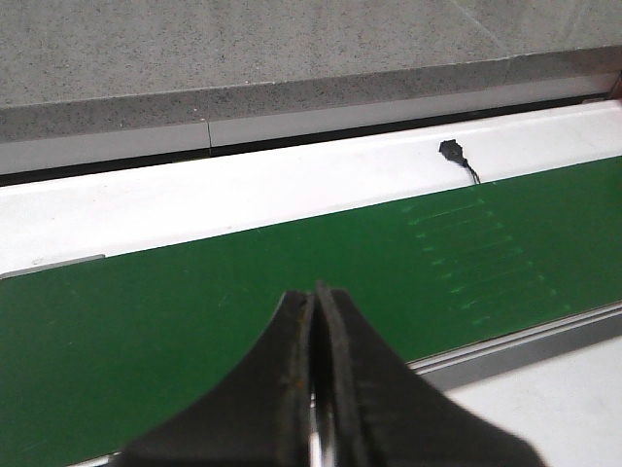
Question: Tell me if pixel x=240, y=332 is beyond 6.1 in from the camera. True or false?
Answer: true

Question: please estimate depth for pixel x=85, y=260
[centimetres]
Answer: 37.3 cm

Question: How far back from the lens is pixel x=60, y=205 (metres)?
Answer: 0.502 m

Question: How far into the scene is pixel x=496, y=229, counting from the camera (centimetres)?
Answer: 41.6 cm

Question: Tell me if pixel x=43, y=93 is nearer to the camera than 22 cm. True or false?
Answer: false

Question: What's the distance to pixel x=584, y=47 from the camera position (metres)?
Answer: 0.609 m

